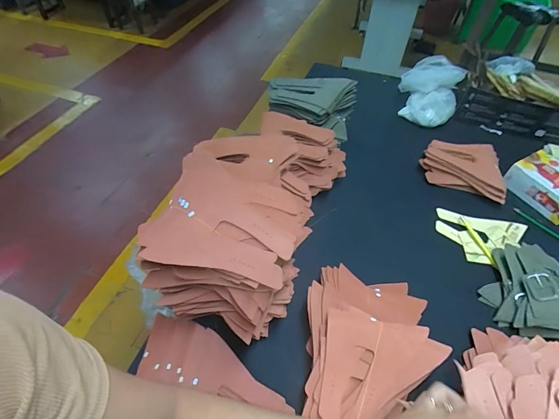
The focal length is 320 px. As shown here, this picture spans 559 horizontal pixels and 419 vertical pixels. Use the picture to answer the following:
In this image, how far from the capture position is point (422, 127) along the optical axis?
97.1 cm

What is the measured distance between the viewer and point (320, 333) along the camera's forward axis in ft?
1.66

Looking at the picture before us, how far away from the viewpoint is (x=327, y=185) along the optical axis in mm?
746

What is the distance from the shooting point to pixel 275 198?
1.576ft

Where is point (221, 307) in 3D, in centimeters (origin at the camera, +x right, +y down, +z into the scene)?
(-9.0, 15.1, 49.0)

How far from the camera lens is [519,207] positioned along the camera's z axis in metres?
0.75

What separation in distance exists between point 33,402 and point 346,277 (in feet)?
1.61

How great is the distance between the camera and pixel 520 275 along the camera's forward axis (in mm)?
591

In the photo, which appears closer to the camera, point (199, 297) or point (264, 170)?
point (199, 297)

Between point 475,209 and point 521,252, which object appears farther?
point 475,209

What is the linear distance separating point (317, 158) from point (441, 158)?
335 mm

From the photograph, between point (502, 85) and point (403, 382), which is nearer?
point (403, 382)

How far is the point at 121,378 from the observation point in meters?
0.28

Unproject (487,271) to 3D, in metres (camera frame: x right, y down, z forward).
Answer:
(0.425, 0.126, 0.647)

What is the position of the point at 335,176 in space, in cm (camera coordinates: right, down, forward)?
(13.2, -7.7, 74.6)

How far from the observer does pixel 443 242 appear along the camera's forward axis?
2.286 ft

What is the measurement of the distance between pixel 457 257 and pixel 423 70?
597 mm

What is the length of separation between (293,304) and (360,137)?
0.55 meters

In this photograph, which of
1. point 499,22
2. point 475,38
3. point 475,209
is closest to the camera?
point 475,209

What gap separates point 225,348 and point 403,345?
29.0cm

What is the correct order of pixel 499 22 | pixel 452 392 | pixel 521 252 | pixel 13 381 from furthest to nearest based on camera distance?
pixel 499 22 → pixel 521 252 → pixel 452 392 → pixel 13 381

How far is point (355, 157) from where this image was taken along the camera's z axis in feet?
2.86

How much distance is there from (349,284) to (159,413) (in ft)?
1.24
